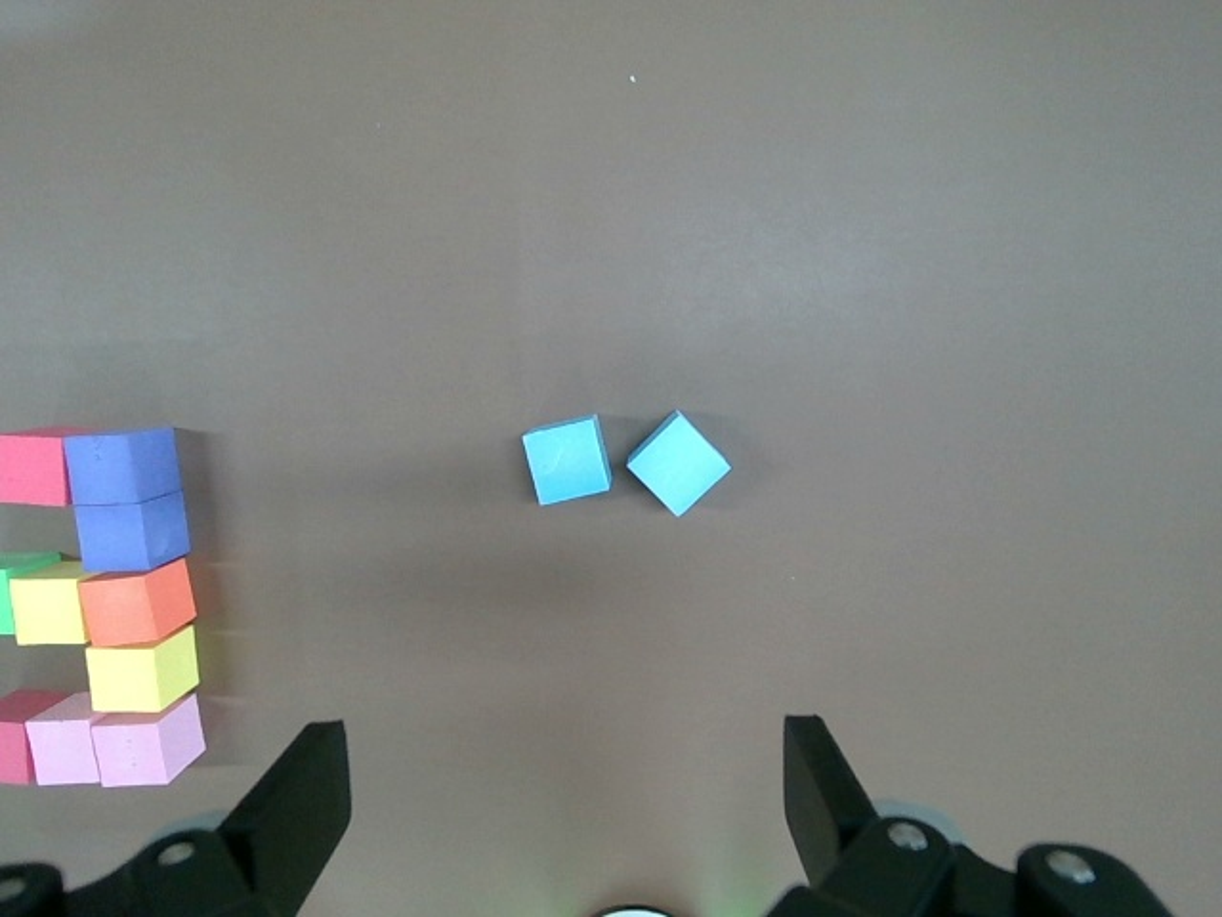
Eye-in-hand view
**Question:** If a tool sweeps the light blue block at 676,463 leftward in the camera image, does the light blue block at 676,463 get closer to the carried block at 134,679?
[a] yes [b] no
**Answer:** a

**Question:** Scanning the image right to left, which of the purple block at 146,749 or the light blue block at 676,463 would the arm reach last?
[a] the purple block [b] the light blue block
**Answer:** a

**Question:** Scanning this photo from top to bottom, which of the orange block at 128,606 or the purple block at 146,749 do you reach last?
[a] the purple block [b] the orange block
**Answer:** a

